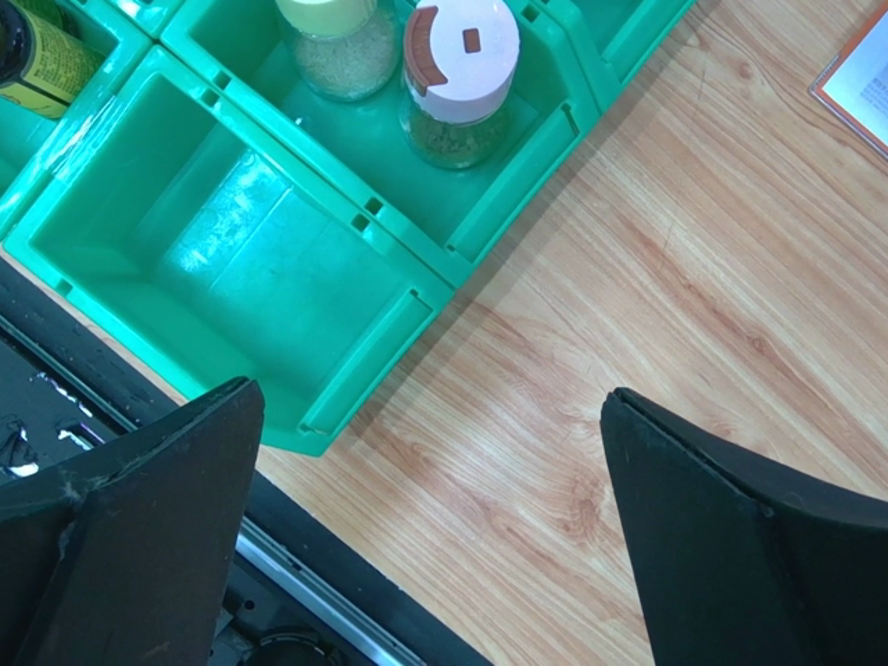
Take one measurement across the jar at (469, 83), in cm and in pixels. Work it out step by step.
Actual span ≈ 4.4 cm
Opposite edges: (404, 82), (509, 85)
Span in the image = √((509 − 404)² + (85 − 82)²) = 105 px
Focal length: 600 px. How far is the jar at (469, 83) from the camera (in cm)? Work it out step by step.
Depth = focal length × actual span / span in the image = 600 × 4.4 / 105 = 25.1 cm
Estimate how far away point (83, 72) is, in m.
0.275
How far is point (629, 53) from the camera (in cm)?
30.6
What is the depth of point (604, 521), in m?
0.366
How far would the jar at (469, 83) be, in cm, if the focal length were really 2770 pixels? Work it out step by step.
Depth = focal length × actual span / span in the image = 2770 × 4.4 / 105 = 116.1 cm
